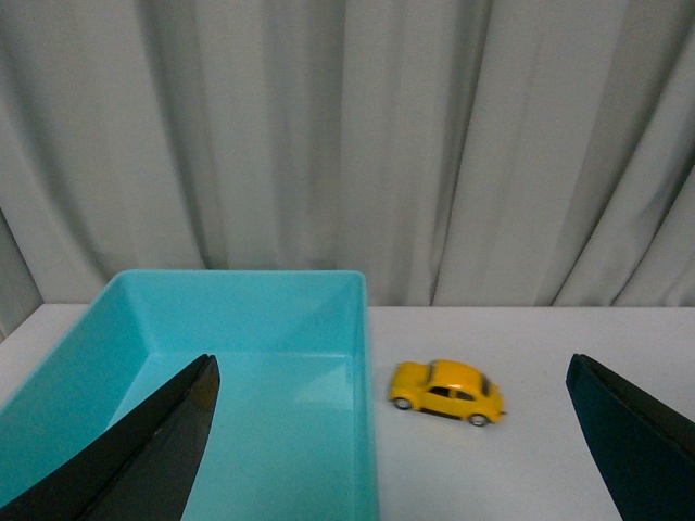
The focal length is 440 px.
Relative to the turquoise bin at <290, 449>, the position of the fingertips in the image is higher.
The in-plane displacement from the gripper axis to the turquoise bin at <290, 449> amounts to 5.7 cm to the left and 25.3 cm down.
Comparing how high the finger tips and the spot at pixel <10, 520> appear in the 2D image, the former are higher.
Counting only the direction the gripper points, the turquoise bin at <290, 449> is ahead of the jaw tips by 16.6 cm.
